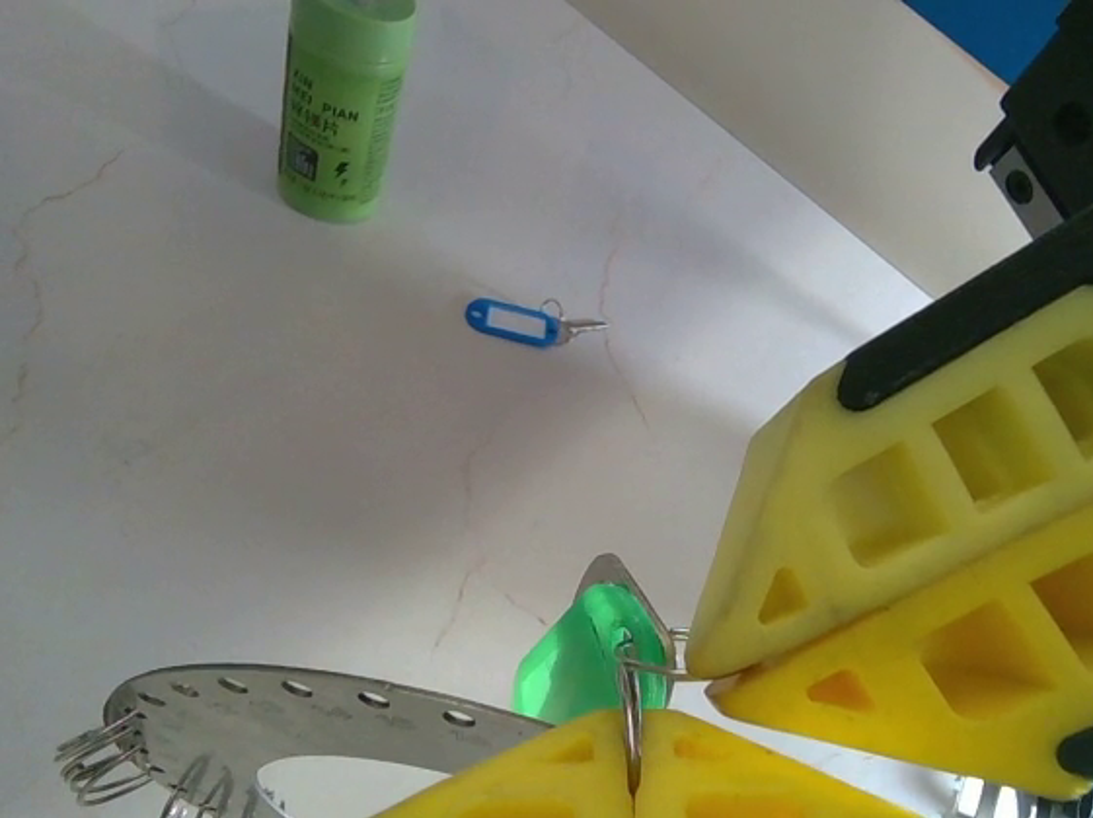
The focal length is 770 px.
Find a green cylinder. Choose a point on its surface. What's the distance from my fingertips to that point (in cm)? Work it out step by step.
Where the fingertips would meet: pixel (637, 751), depth ≈ 9.4 cm
Green cylinder: pixel (347, 47), depth ≈ 31.4 cm
Forward = object depth − fingertip depth = 31.4 − 9.4 = 22.0 cm
Right of the fingertips ≈ -11.6 cm
Down from the fingertips ≈ -20.8 cm
Distance = √(forward² + right² + down²) = √(22.0² + (-11.6)² + (-20.8)²) = 32.4 cm
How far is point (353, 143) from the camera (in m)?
0.350
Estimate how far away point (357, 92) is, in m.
0.330
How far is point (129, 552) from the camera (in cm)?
26.1
